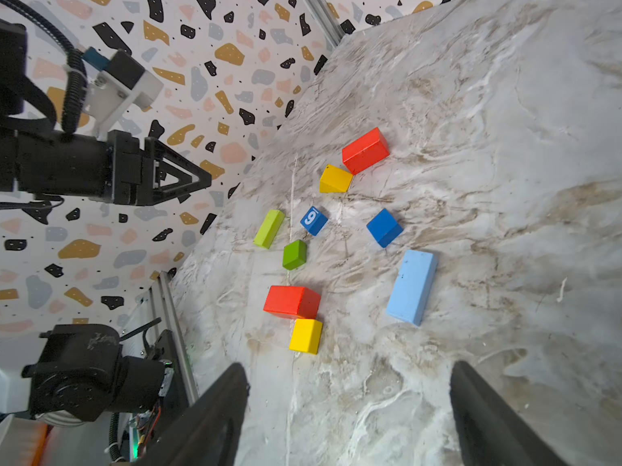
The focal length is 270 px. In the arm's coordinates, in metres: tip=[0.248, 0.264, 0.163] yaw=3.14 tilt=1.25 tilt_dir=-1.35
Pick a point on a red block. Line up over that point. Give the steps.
Red block: at (367, 151)
Spot straight below the gripper: (467, 422)
Error right in the picture ≈ -0.041 m
Error up in the picture ≈ 0.282 m
Picture right, in the arm's axes = (cos(yaw), sin(yaw)) = (cos(3.14), sin(3.14)) = (-1.000, 0.002)
Picture up, in the arm's axes = (-sin(yaw), cos(yaw)) = (-0.002, -1.000)
Move = error right × picture right + error up × picture up = -0.041 × (-1.000, 0.002) + 0.282 × (-0.002, -1.000) = (0.040, -0.282) m
Goal = tip + move = (0.248, 0.264) + (0.040, -0.282) = (0.288, -0.018) m
Length of the move = √(0.040² + (-0.282)²) = 0.285 m
Lined up before the move (within 0.02 m)? 0.285 ≥ 0.02, so no
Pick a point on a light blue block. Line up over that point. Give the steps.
Light blue block: at (418, 267)
Spot straight below the gripper: (467, 422)
Error right in the picture ≈ -0.007 m
Error up in the picture ≈ 0.108 m
Picture right, in the arm's axes = (cos(yaw), sin(yaw)) = (cos(3.14), sin(3.14)) = (-1.000, 0.002)
Picture up, in the arm's axes = (-sin(yaw), cos(yaw)) = (-0.002, -1.000)
Move = error right × picture right + error up × picture up = -0.007 × (-1.000, 0.002) + 0.108 × (-0.002, -1.000) = (0.007, -0.108) m
Goal = tip + move = (0.248, 0.264) + (0.007, -0.108) = (0.255, 0.156) m
Length of the move = √(0.007² + (-0.108)²) = 0.108 m
Lined up before the move (within 0.02 m)? 0.108 ≥ 0.02, so no
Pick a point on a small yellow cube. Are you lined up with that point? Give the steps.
Small yellow cube: at (304, 342)
Spot straight below the gripper: (467, 422)
Error right in the picture ≈ -0.141 m
Error up in the picture ≈ 0.074 m
Picture right, in the arm's axes = (cos(yaw), sin(yaw)) = (cos(3.14), sin(3.14)) = (-1.000, 0.002)
Picture up, in the arm's axes = (-sin(yaw), cos(yaw)) = (-0.002, -1.000)
Move = error right × picture right + error up × picture up = -0.141 × (-1.000, 0.002) + 0.074 × (-0.002, -1.000) = (0.141, -0.074) m
Goal = tip + move = (0.248, 0.264) + (0.141, -0.074) = (0.389, 0.190) m
Length of the move = √(0.141² + (-0.074)²) = 0.159 m
Lined up (within 0.02 m)? 0.159 ≥ 0.02, so no
